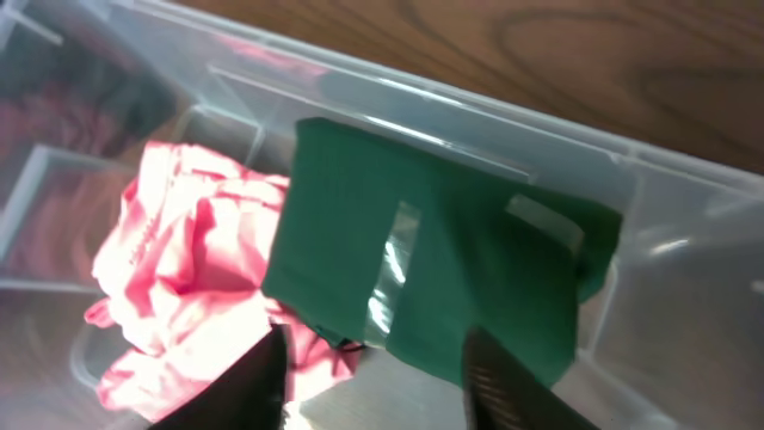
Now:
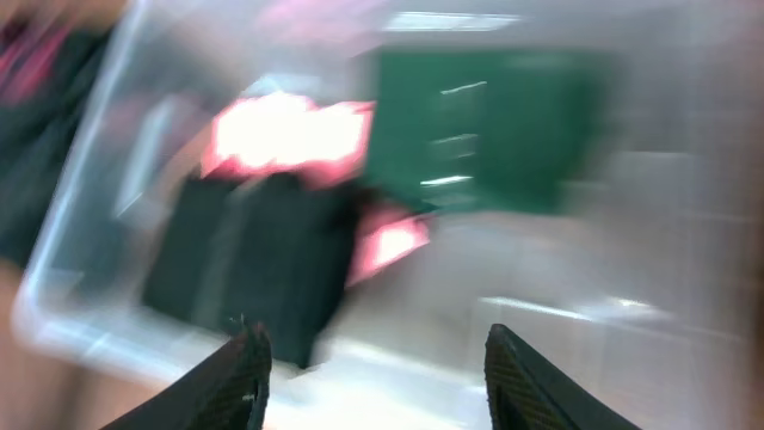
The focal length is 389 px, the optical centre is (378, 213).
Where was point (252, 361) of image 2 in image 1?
on the gripper
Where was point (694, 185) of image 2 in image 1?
[690, 380]
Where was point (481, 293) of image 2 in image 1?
out of view
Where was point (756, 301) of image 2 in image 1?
out of view
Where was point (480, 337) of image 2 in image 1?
out of view
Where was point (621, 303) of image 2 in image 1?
out of view
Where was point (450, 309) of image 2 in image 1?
out of view
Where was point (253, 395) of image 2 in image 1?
on the gripper
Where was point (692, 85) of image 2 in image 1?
[721, 252]
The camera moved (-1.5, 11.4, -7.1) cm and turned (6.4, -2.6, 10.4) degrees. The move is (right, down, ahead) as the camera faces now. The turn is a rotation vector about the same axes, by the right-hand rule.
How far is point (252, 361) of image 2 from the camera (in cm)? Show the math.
Same point in image 1: it moves with the camera, so can't triangulate
Estimated depth ≈ 8.2 cm
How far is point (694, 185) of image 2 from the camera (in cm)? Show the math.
Same point in image 1: (690, 380)
Lens distortion: small
Without the rotation = (690, 380) rotated by (-6.4, 2.6, -10.4) degrees = (769, 374)
Shift in y = 374 - 185 = 189 px
Pixels from centre = 374 - 213 = 161 px
Depth = (focal length · move down - pixels from centre · move ahead) / shift = (389 · 11.4 - 161 · (-7.1)) / 189 = (4434.6 - (-1143.1)) / 189 = 5577.7 / 189 = 29.5 cm
